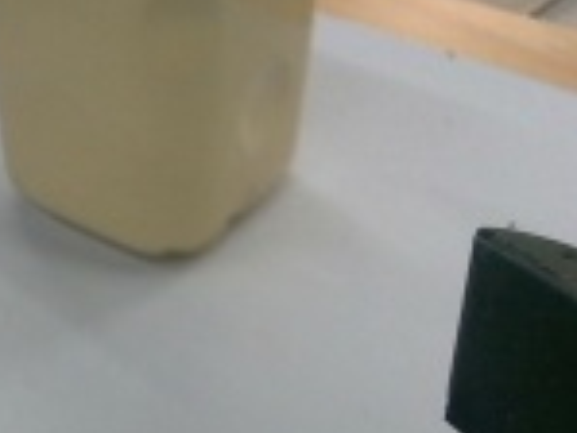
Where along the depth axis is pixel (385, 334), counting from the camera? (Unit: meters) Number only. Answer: 0.260
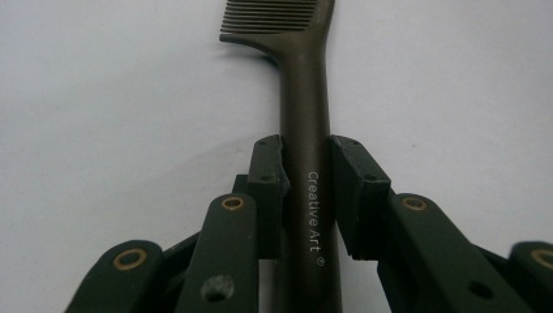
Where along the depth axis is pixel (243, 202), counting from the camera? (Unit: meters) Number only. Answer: 0.071
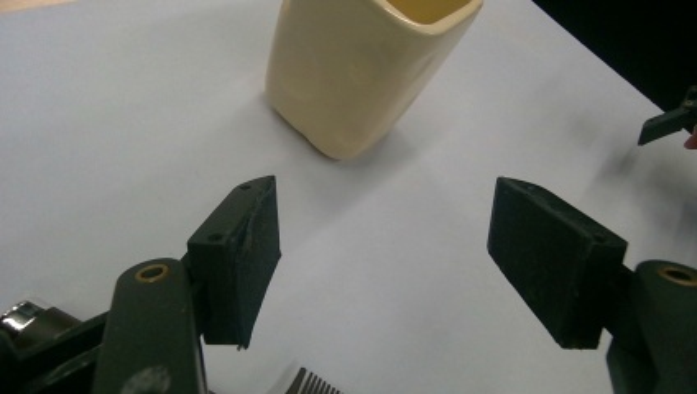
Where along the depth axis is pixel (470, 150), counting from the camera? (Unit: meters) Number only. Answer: 0.305
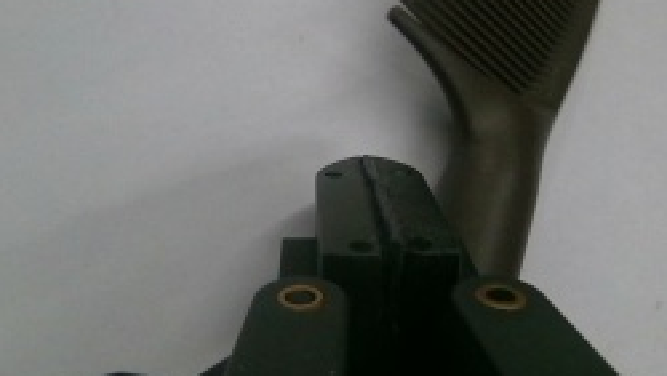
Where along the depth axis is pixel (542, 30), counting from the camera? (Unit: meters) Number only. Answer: 0.122
